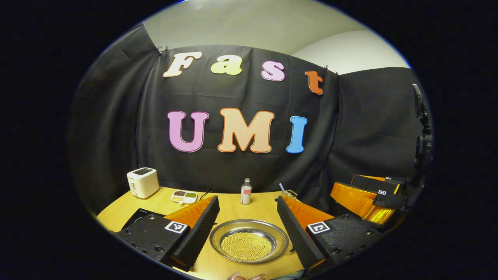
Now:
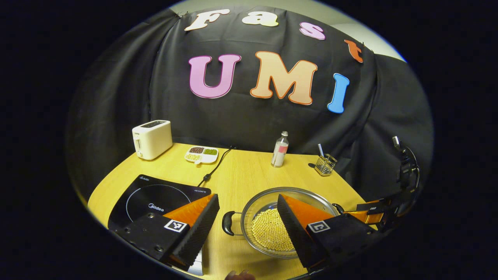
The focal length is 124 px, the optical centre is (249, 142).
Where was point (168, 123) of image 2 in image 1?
[154, 171]
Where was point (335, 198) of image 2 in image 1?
hidden
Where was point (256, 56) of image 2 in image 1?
[220, 114]
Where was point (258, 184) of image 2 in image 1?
[229, 219]
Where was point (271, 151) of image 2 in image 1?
[240, 192]
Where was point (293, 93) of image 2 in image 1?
[253, 144]
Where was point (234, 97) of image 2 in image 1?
[206, 151]
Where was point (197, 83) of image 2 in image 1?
[175, 137]
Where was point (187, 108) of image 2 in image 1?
[169, 158]
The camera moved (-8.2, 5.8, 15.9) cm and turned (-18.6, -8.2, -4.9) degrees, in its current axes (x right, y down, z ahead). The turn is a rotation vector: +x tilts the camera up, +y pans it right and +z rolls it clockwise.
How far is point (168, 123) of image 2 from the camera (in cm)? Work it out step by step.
Same point in image 1: (154, 171)
Lens distortion: too large to triangulate
Estimated depth: about 54.8 cm
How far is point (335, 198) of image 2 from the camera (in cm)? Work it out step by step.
Same point in image 1: hidden, so can't triangulate
Estimated depth: about 35.8 cm
